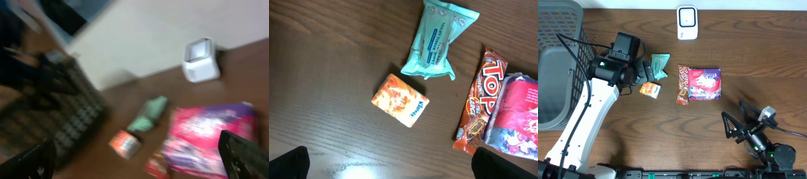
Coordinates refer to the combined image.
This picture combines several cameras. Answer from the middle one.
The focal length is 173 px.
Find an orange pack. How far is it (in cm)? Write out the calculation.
Pixel: (400, 100)
Endpoints: (380, 87), (420, 114)
Size in the image = √((420 - 380)² + (114 - 87)²) = 48 px
Actual size ≈ 7.5 cm
Depth = focal length × actual size / size in the image = 173 × 7.5 / 48 = 27.0 cm
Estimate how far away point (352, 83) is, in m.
0.276
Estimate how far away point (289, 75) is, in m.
0.264
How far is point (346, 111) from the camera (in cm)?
27.9
